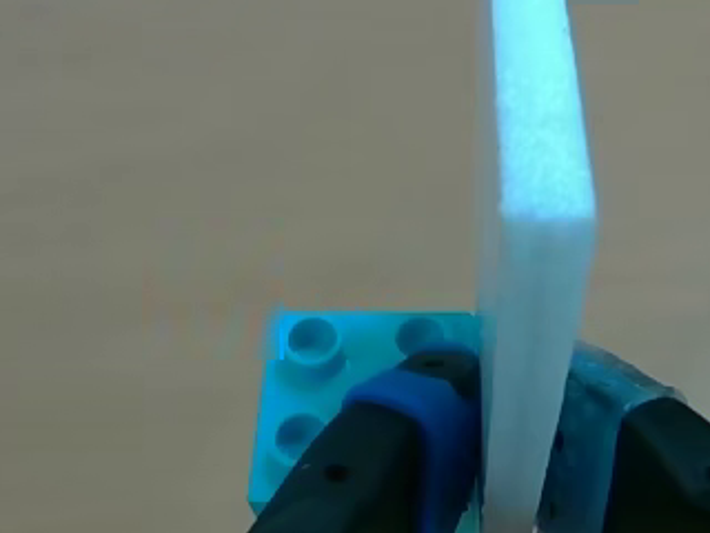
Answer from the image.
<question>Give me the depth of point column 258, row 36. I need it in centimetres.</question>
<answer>34.3</answer>
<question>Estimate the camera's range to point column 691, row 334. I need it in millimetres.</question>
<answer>221</answer>
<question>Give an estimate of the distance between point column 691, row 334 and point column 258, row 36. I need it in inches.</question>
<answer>8.0</answer>
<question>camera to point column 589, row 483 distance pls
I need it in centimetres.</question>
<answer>9.7</answer>
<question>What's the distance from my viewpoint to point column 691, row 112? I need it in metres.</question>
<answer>0.275</answer>
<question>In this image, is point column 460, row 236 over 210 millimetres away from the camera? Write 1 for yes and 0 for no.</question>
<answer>1</answer>
